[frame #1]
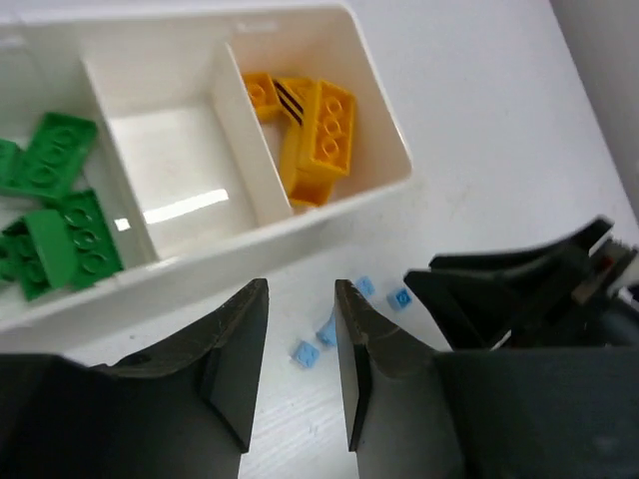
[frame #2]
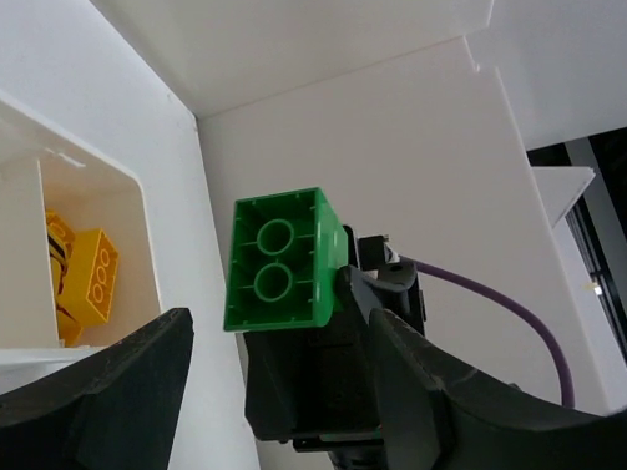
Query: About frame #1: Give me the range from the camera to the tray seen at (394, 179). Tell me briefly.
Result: Close to 11.1in.
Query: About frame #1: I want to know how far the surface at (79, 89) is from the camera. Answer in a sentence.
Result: The depth is 9.6in.
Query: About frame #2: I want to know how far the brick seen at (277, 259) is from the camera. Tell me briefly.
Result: 6.3in from the camera.
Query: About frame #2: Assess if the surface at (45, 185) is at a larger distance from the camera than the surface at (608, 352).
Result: no
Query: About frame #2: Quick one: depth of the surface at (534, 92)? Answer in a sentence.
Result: That's 45.8in.
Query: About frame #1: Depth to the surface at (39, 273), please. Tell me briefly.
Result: 9.1in, roughly.
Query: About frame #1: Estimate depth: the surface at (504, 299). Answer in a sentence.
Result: It's about 9.2in away.
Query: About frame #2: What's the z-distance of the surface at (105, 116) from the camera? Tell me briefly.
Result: 22.1in, roughly.
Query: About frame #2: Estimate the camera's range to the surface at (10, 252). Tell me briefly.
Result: 11.7in.
